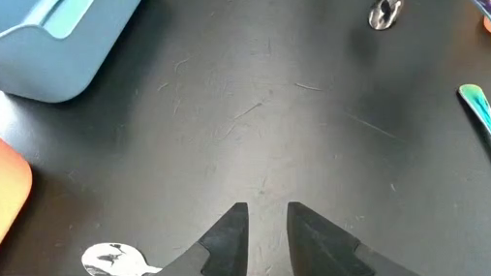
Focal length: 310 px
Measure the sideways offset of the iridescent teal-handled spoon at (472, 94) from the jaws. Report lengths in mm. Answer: Looks like 229 mm to the right.
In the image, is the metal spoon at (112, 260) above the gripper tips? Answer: No.
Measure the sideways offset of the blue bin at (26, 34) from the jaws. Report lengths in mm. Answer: Looks like 201 mm to the left.
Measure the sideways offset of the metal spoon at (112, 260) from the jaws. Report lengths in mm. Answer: Looks like 121 mm to the left.
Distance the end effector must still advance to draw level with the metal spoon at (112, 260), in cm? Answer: Approximately 13.4 cm.
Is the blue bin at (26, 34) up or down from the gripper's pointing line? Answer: Go up.
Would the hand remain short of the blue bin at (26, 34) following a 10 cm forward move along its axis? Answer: yes
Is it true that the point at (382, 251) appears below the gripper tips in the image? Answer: Yes.
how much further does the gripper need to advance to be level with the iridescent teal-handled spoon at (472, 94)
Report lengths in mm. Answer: 225 mm more.
